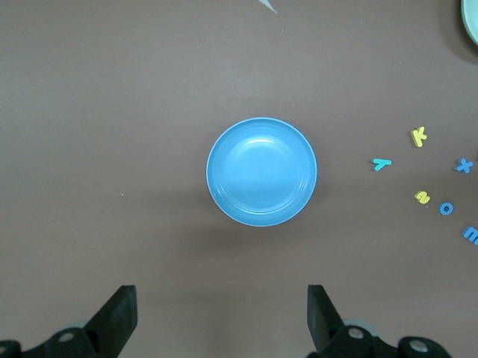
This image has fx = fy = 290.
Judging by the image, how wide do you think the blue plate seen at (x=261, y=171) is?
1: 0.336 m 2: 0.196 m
2

